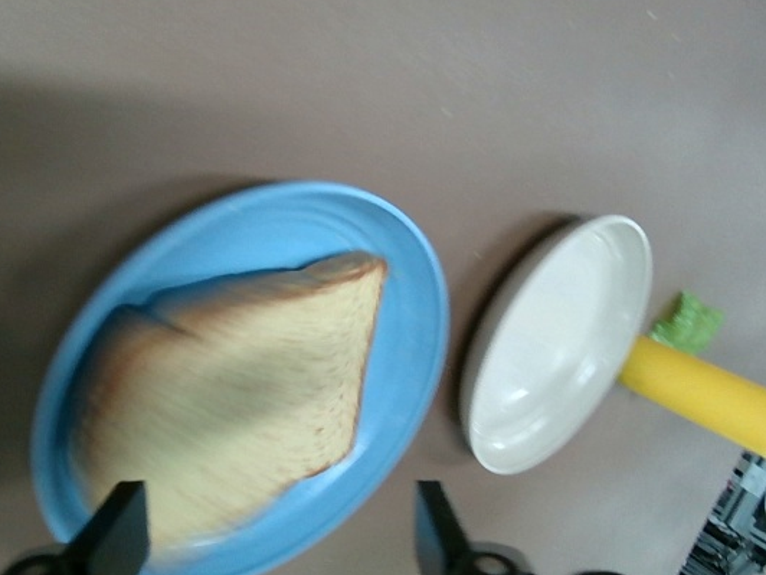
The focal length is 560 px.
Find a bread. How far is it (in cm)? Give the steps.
Pixel: (221, 402)
Edge pixels: (74, 457), (367, 353)
Apparent size = √((367 - 74)² + (457 - 353)²) = 311 px
True size ≈ 12.9 cm
Distance = focal length × true size / apparent size = 560 × 12.9 / 311 = 23.2 cm
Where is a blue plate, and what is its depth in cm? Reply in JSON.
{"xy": [281, 225], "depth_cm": 23.0}
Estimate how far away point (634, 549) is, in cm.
86.9
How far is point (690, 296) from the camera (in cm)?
55.6
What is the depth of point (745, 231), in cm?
59.2
